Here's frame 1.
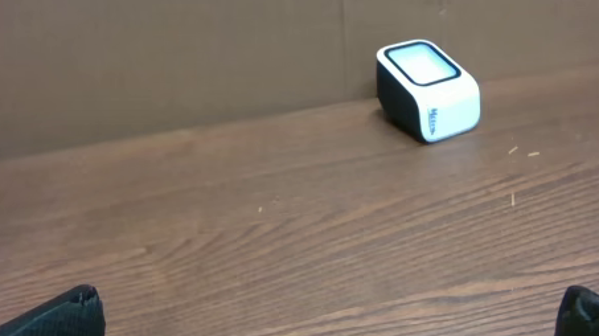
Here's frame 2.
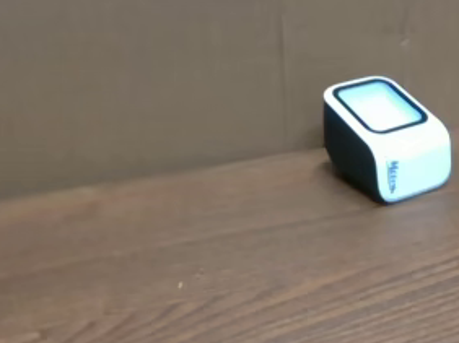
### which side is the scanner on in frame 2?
Right.

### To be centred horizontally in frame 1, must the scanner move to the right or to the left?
Left.

